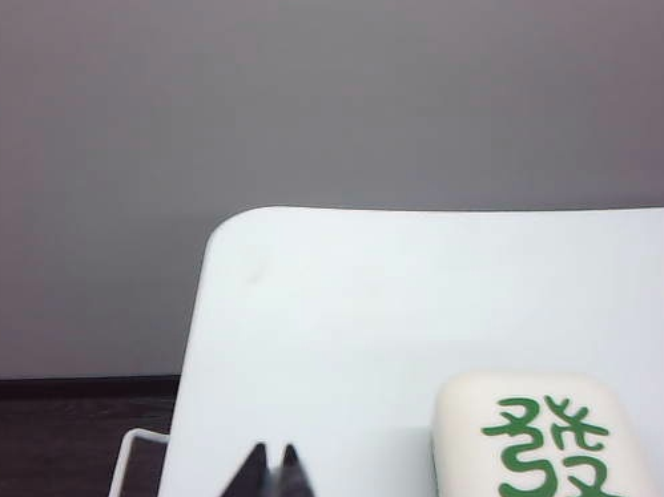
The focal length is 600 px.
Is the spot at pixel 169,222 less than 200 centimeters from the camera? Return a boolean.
true
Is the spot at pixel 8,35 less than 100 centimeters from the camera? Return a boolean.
true
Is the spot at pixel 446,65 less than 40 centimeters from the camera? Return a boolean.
false
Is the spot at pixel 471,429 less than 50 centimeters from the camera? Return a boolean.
true
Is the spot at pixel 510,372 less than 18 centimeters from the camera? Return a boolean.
false
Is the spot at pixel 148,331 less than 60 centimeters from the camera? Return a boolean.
false
